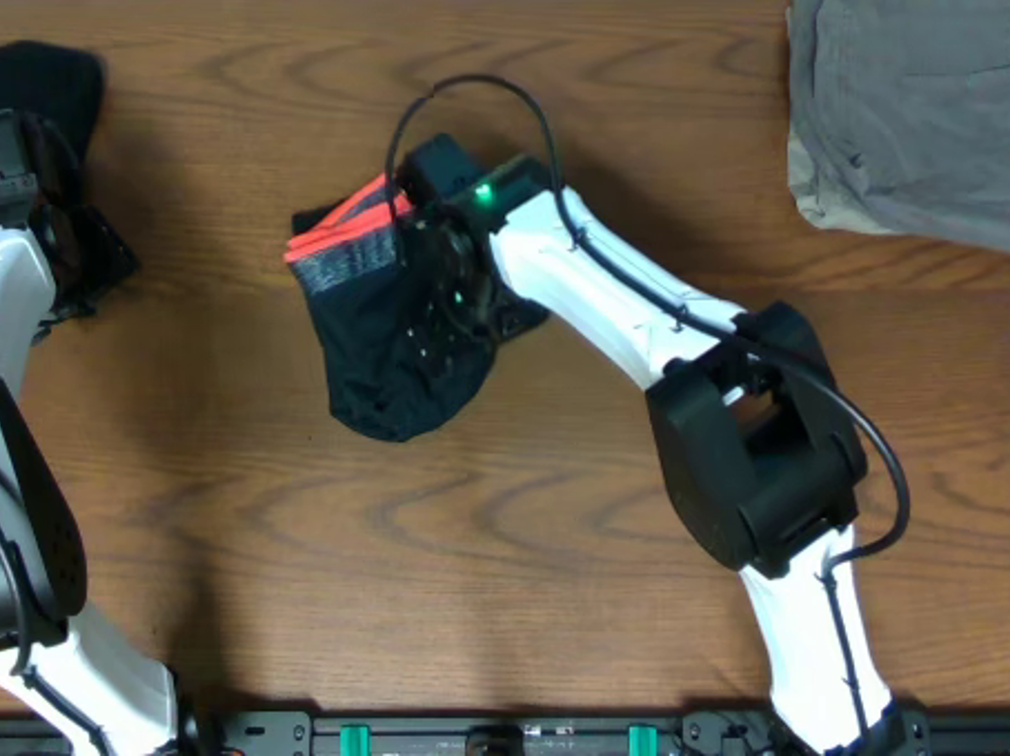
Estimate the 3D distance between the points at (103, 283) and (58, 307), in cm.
4.0
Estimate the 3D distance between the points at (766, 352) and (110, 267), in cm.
52.7
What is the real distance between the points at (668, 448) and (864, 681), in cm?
24.0
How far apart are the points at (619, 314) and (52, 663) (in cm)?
35.9
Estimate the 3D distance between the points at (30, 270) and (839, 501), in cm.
48.8
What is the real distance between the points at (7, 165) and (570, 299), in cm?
39.7
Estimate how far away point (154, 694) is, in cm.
66.9
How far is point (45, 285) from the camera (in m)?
0.63
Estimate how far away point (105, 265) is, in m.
0.83
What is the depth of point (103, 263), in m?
0.83
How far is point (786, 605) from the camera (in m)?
0.58
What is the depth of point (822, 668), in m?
0.62
